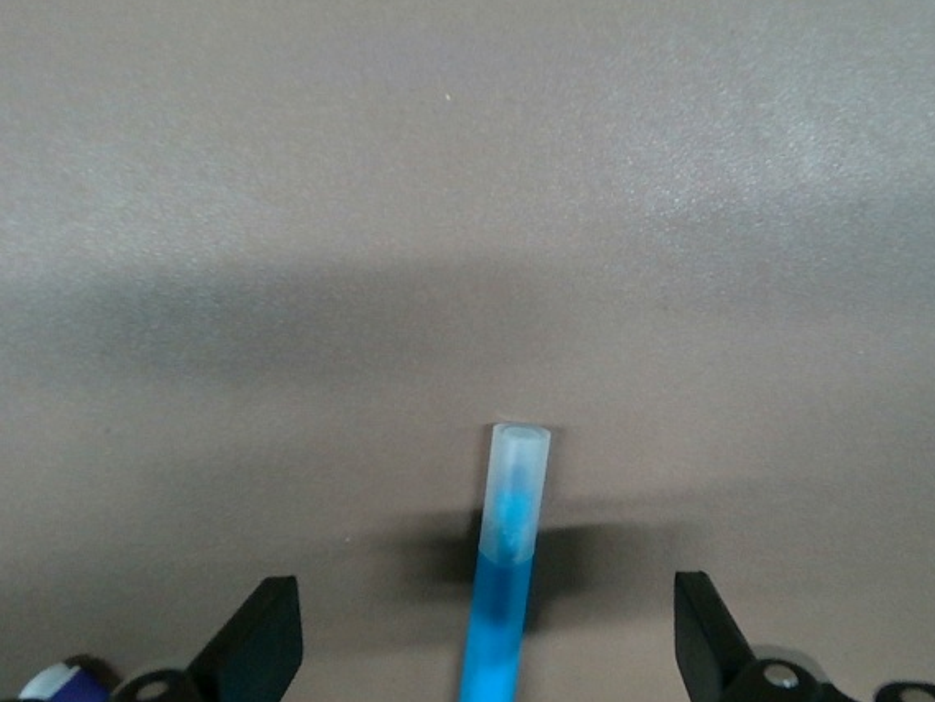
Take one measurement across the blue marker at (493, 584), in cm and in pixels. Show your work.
Physical span: about 1.4 cm
Edges: (475, 582), (527, 589)
Span in pixels = sqrt((527 - 475)^2 + (589 - 582)^2) = 52 px
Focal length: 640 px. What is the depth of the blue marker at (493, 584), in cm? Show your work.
Distance = focal length * physical span / span in pixels = 640 * 1.4 / 52 = 17.2 cm
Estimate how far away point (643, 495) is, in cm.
17.9
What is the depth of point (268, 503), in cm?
17.7
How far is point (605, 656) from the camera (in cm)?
18.8
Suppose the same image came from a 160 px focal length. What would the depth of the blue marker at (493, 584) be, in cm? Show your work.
Distance = focal length * physical span / span in pixels = 160 * 1.4 / 52 = 4.3 cm
